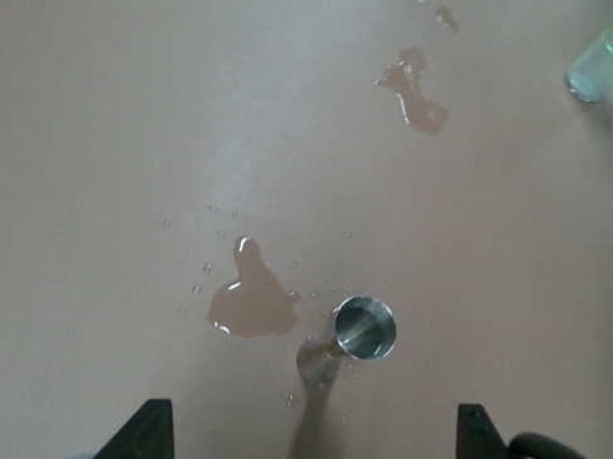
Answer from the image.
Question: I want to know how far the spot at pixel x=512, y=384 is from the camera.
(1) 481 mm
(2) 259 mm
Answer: 1

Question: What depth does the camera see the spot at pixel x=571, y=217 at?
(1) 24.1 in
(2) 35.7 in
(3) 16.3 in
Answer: 1

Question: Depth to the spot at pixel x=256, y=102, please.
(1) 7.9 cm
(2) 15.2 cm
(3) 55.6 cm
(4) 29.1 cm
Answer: 3

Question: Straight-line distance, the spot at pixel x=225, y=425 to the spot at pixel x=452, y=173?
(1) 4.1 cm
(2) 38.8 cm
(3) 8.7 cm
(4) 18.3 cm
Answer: 2

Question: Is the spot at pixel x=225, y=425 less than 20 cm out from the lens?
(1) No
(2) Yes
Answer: 1

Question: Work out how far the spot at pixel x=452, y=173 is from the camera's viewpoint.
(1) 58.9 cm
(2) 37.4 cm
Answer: 1

